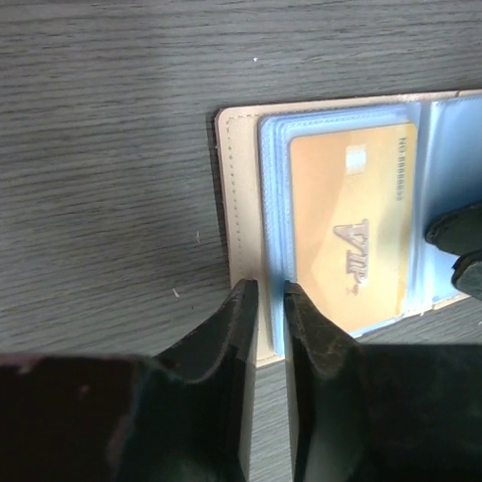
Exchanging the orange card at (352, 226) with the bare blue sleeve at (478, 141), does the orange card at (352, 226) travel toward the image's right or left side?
Right

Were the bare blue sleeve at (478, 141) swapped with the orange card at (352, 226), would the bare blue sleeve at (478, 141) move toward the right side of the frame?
No

